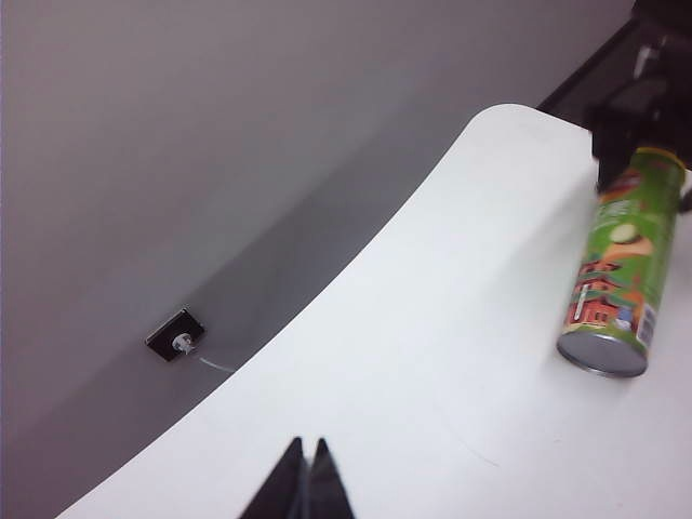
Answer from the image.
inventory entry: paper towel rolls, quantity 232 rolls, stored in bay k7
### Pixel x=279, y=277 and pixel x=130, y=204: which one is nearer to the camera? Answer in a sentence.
Of pixel x=279, y=277 and pixel x=130, y=204, the lower depth value goes to pixel x=130, y=204.

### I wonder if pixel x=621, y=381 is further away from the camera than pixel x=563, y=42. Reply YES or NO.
NO

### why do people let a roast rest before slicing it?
resting helps the meat hold on to its juices when it's cut.

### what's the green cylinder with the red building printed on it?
a tall can

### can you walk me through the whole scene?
a white tabletop with a rounded corner fills much of the view, and a green can with colorful artwork is tilted on the right, next to a dark blurry shape. behind the table is a plain grey wall with a dark outlet that has a white plug in it. dark gripper tips poke in at the bottom.

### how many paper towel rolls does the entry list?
it lists 232 rolls.

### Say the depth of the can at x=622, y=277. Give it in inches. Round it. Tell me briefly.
The camera depth at the can at x=622, y=277 is 16 inches.

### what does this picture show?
a tilted view of a white table with a colorful green can on it, in front of a grey wall.

